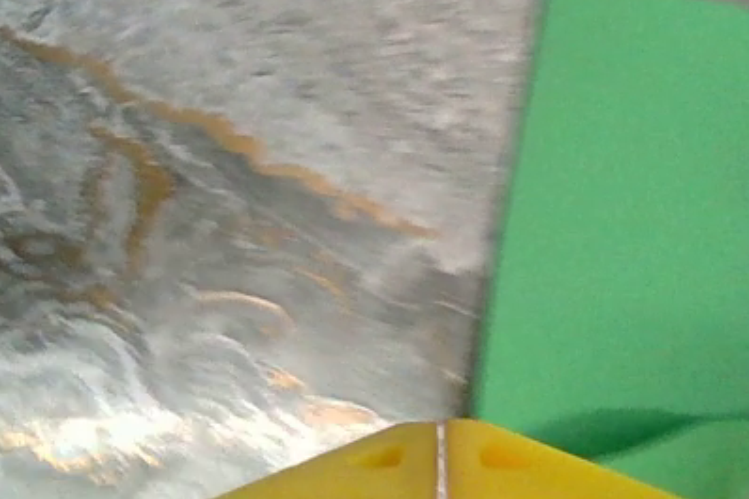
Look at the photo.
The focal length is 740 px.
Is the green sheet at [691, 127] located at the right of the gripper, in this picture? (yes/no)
yes
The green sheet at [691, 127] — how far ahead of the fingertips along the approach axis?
about 7.8 cm
